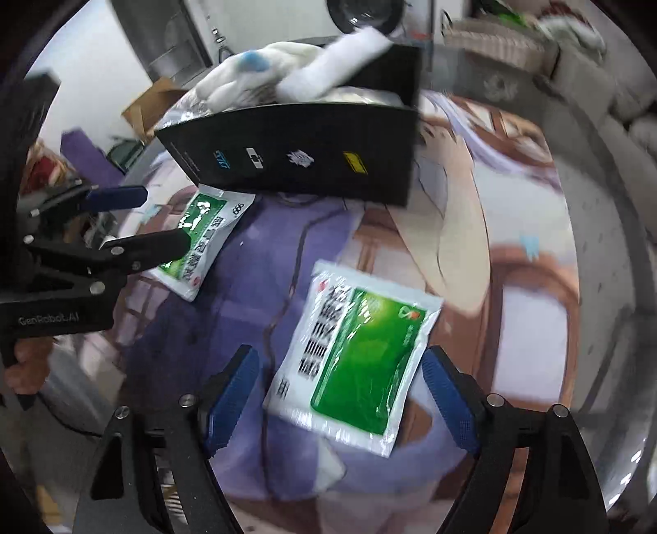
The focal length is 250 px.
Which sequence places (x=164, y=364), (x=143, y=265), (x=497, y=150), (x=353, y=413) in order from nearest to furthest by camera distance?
(x=143, y=265) → (x=353, y=413) → (x=164, y=364) → (x=497, y=150)

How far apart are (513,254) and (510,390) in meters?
0.083

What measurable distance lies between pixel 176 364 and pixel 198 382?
23mm

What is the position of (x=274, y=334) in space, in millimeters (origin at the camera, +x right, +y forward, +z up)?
(-36, 134, -27)

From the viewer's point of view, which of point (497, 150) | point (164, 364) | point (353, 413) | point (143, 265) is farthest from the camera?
point (497, 150)

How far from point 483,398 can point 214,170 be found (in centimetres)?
20.7

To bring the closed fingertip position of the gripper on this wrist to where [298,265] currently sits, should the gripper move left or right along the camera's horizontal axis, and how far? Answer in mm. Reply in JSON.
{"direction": "left", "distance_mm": 26}

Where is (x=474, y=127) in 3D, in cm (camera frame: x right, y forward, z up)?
(12.2, 17.4, 14.4)

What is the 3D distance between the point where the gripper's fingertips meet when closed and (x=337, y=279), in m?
0.040

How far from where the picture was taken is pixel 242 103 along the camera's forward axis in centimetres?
12.2

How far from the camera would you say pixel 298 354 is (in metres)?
0.128

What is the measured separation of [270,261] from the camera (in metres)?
0.150

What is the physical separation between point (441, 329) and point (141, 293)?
0.715ft

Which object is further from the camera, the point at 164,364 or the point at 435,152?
the point at 435,152

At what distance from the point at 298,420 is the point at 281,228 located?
11.5cm

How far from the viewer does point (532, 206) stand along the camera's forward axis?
14.1 centimetres

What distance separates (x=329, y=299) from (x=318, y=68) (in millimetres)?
139

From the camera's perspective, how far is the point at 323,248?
0.148 metres

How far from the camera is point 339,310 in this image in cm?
13.2

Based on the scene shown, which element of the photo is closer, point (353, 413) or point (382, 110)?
point (382, 110)

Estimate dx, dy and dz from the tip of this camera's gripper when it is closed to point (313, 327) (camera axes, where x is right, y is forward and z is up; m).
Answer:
(-0.015, 0.003, 0.014)

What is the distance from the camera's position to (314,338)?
129 mm

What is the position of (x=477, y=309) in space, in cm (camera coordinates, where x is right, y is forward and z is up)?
(7.5, 12.4, -1.4)

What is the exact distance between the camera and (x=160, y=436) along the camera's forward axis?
0.056 meters

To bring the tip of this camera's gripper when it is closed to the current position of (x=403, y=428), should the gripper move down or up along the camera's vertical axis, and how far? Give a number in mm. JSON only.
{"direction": "down", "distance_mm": 36}

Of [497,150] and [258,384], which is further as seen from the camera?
[497,150]

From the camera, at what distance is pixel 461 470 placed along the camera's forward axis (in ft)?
0.314
